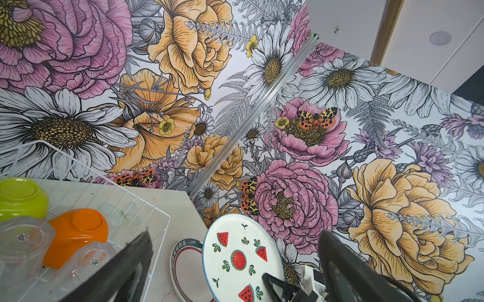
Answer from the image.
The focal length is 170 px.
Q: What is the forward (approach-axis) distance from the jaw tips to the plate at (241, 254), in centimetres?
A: 19.3 centimetres
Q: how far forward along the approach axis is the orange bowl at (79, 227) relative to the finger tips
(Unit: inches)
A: 6.7 inches
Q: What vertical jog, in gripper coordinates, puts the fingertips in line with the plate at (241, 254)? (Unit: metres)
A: Down by 0.312 metres
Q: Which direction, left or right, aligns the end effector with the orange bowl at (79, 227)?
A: Left
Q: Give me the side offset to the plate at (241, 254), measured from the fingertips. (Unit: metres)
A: Right by 0.016 metres
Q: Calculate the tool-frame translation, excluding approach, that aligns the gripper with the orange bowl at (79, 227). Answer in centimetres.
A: Left by 29.8 centimetres; down by 19.1 centimetres
